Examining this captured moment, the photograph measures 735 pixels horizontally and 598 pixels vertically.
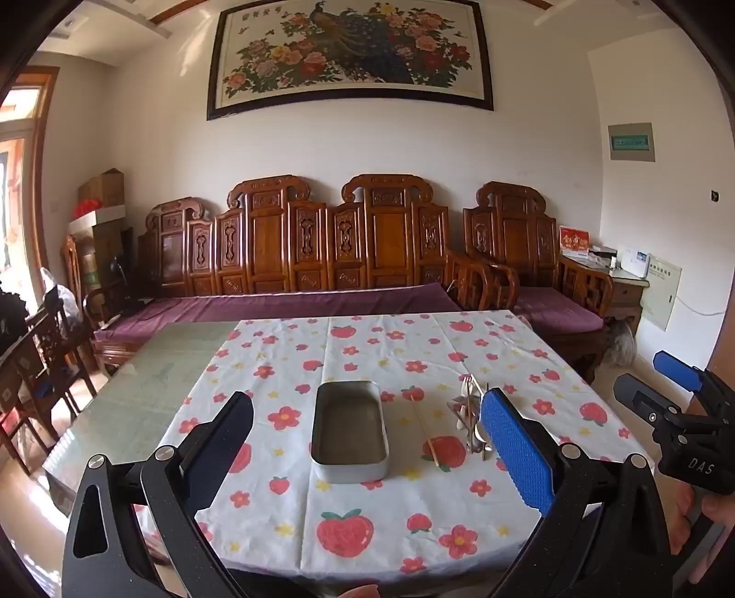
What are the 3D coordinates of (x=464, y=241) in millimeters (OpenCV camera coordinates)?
(588, -429, 1597)

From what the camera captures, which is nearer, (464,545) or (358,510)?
(464,545)

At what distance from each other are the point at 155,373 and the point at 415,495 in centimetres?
74.8

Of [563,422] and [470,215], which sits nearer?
[563,422]

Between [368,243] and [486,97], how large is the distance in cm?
125.4

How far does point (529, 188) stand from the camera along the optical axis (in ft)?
4.88

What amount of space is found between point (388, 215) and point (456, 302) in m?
0.62

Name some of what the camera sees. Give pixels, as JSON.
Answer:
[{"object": "bare glass tabletop", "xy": [152, 382]}]

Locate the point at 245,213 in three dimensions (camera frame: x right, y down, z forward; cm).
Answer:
(-72.8, -59.5, 150.0)

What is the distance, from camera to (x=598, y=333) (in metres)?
1.10

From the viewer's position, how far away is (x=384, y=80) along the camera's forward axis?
4.093 ft

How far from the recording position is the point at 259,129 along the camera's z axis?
135.2 cm

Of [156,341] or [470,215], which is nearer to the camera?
[156,341]

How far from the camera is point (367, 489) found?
1.257 ft

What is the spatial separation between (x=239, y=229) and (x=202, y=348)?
999 mm

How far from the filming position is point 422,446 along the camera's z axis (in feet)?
1.51

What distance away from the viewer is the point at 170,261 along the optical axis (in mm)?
1535

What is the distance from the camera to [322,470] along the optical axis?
373mm
